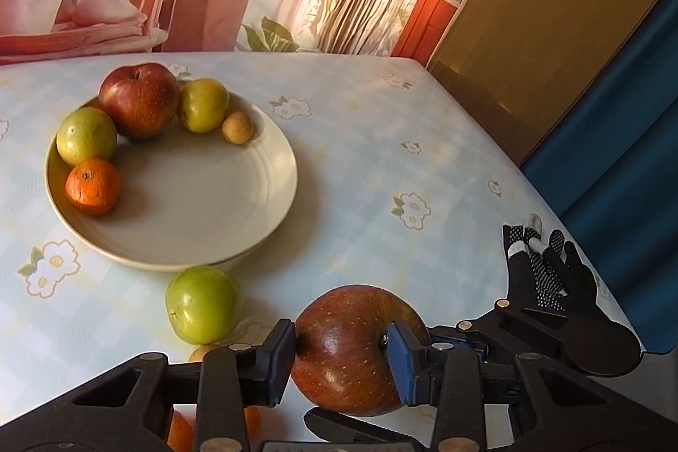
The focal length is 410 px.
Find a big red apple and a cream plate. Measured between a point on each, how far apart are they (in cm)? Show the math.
Big red apple: pixel (348, 354), depth ~ 14.9 cm
Cream plate: pixel (217, 240), depth ~ 27.5 cm
Offset across the image ~ 9.8 cm
Depth offset = 27.5 - 14.9 = 12.6 cm
Total distance = sqrt(offset across the image**2 + depth offset**2) = sqrt(9.8**2 + 12.6**2) = 16.0 cm
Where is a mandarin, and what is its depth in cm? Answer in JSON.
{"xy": [92, 187], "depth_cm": 22.8}
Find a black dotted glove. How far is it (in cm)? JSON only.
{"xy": [547, 267], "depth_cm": 37.9}
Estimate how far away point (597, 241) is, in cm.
66.1
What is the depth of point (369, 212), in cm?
35.5
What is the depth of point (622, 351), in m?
0.157
